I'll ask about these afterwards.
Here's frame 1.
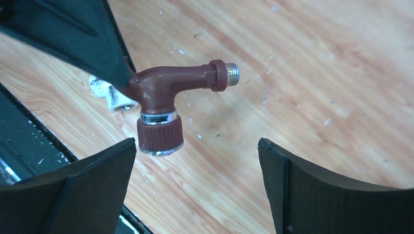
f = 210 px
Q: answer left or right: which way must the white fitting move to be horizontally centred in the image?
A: Right.
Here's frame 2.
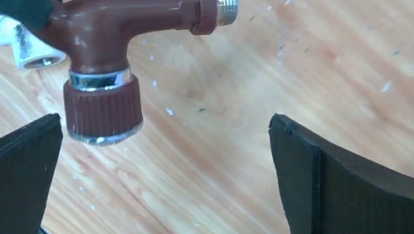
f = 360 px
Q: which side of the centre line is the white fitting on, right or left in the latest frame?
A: Left.
